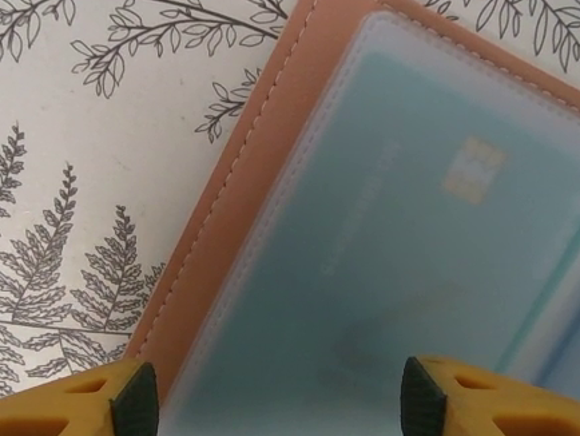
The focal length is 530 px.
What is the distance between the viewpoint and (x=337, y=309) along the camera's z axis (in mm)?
103

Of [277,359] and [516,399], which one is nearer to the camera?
[516,399]

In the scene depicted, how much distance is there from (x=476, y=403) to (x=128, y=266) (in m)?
0.069

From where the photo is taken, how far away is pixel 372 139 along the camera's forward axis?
0.098 metres

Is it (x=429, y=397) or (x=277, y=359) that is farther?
(x=277, y=359)

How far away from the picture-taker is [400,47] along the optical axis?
9.3 centimetres

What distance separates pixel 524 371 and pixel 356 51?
7.1cm

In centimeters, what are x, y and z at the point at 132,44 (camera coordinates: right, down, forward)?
(-3.0, -3.3, 9.8)

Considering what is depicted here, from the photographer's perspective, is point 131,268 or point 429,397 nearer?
point 429,397

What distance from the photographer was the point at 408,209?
100 mm

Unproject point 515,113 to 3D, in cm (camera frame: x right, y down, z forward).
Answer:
(4.2, -1.9, 9.7)

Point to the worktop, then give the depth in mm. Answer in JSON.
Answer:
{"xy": [7, 74], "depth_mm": 99}

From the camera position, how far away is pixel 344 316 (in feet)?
0.339

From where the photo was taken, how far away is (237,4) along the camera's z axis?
0.318 feet

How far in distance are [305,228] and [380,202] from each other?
0.015 m

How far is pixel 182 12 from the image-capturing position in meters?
0.097

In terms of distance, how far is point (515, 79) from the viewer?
9.9 centimetres

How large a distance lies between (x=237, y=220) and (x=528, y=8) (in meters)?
0.068
